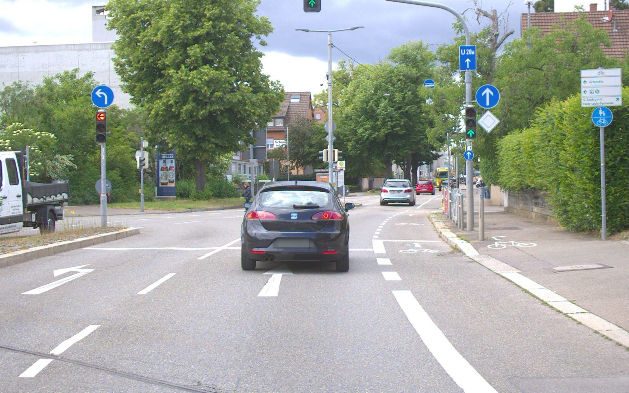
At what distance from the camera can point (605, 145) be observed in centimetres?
2314

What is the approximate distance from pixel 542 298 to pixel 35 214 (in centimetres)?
1664

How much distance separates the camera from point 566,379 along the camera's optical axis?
8691 millimetres

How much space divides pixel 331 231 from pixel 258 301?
3265 mm

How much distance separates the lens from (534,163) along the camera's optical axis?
111 feet

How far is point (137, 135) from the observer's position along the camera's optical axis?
73705 millimetres

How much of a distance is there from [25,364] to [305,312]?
4310 mm

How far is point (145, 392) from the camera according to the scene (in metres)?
8.00

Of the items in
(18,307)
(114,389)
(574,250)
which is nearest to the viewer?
(114,389)

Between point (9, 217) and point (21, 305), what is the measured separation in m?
13.3

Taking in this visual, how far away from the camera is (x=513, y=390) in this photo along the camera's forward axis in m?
8.22

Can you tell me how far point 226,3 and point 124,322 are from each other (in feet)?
186

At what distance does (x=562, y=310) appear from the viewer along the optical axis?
1294 centimetres

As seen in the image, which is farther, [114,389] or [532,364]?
[532,364]

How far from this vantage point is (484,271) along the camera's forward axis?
60.7ft

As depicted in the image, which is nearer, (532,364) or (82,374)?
(82,374)

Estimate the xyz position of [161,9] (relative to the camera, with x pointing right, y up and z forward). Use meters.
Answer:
(-9.33, 11.25, 69.45)

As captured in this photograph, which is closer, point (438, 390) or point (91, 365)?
point (438, 390)

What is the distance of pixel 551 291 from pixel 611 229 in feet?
30.0

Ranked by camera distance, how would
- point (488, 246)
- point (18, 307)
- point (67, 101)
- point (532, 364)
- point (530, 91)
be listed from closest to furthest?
1. point (532, 364)
2. point (18, 307)
3. point (488, 246)
4. point (530, 91)
5. point (67, 101)

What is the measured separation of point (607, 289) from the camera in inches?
575

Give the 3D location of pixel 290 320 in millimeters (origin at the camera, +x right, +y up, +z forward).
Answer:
(-239, -1374, 12144)

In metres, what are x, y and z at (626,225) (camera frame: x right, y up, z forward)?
(6.49, -0.68, 23.22)
